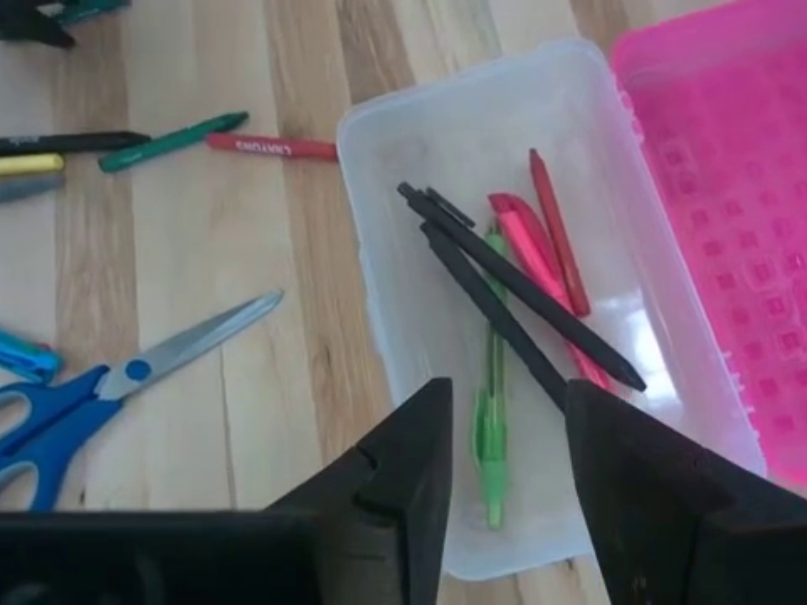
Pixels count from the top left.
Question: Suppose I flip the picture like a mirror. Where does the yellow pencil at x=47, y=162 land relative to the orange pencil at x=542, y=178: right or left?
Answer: right

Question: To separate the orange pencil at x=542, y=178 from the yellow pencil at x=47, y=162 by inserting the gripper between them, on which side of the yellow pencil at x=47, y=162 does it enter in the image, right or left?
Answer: right

